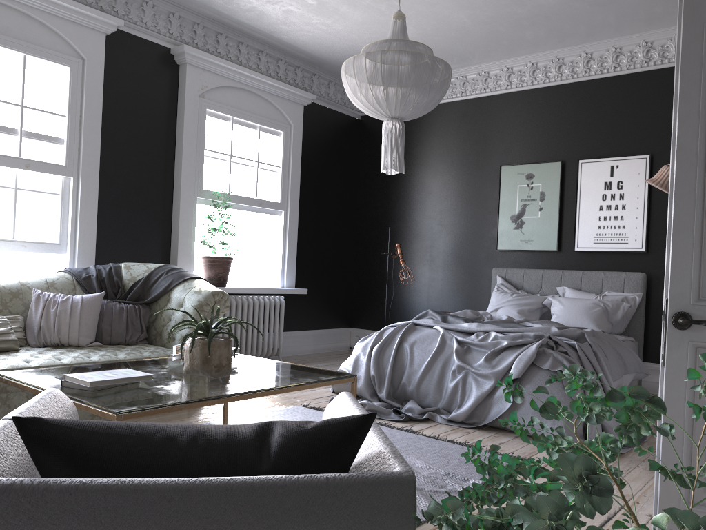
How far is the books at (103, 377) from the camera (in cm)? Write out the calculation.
Opposite edges: (69, 381), (150, 373)
True size ≈ 36.5 cm
Size in the image = sqrt((150 - 69)^2 + (381 - 373)^2) = 81 px
Focal length ≈ 610 px
Depth = focal length * true size / size in the image = 610 * 36.5 / 81 = 274.9 cm
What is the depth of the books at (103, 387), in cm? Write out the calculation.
Opposite edges: (61, 385), (138, 386)
True size ≈ 35.2 cm
Size in the image = sqrt((138 - 61)^2 + (386 - 385)^2) = 77 px
Depth = focal length * true size / size in the image = 610 * 35.2 / 77 = 278.9 cm
